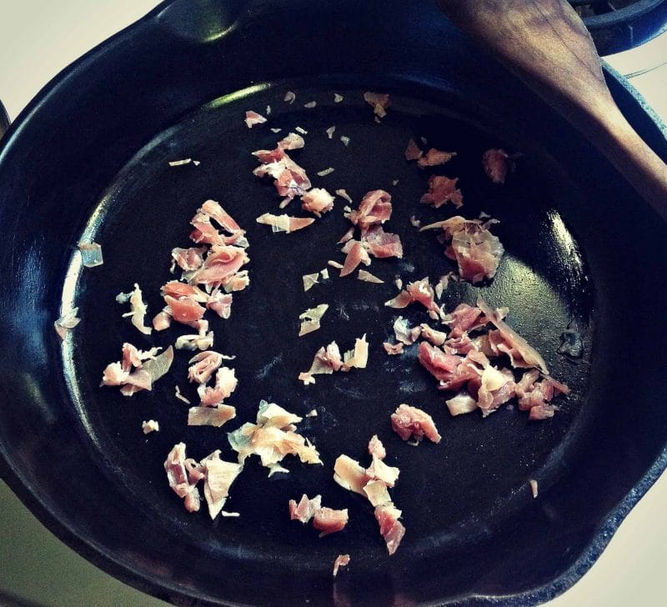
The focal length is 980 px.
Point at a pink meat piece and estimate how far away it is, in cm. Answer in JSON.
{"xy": [181, 478], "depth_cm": 38.6}
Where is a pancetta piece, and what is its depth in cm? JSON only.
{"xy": [413, 423], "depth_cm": 39.5}
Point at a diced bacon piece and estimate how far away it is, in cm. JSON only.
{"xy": [471, 248], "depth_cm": 42.8}
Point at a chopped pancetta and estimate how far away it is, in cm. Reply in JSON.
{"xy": [273, 438], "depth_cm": 38.7}
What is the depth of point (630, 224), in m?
0.439
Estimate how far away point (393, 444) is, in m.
0.397
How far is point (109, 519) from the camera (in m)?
0.377
